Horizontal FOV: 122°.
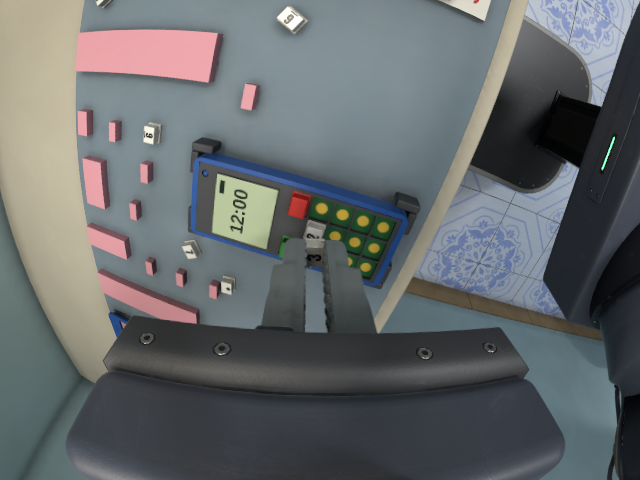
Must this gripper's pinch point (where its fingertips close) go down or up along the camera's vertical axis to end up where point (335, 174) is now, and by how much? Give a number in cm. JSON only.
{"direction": "up", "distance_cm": 5.0}

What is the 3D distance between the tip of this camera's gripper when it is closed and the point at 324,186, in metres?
0.043

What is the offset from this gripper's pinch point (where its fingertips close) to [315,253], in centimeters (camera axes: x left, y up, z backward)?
(-0.1, 0.1, 0.3)

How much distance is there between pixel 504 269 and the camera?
117.5cm

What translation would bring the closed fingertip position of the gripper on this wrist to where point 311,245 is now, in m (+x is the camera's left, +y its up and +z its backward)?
(0.001, 0.005, 0.004)

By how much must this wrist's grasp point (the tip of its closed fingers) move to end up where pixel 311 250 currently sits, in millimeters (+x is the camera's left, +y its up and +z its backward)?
(1, 3, 4)

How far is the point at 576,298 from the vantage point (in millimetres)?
227

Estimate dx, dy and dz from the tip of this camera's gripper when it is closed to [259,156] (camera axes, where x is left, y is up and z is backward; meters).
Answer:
(0.037, 0.063, -0.026)

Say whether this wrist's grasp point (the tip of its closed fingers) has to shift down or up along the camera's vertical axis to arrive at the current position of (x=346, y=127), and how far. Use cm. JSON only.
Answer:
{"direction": "up", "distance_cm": 7.6}

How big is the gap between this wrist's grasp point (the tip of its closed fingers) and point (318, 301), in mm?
96

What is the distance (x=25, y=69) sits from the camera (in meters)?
0.165

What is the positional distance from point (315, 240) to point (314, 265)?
1.4 cm

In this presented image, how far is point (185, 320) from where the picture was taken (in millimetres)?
280

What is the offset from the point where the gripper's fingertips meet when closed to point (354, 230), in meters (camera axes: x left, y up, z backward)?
(-0.024, 0.014, -0.022)

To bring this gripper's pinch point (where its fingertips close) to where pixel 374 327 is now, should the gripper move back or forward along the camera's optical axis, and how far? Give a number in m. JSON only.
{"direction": "back", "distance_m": 0.066}

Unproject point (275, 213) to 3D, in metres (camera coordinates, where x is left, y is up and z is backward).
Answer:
(0.028, 0.016, -0.185)

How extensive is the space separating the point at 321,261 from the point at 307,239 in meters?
0.014

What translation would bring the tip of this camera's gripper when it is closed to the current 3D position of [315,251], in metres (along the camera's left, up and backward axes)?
(-0.001, 0.002, 0.004)

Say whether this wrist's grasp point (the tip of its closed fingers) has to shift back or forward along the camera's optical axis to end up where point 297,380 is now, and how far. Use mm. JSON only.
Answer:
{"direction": "back", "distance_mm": 103}
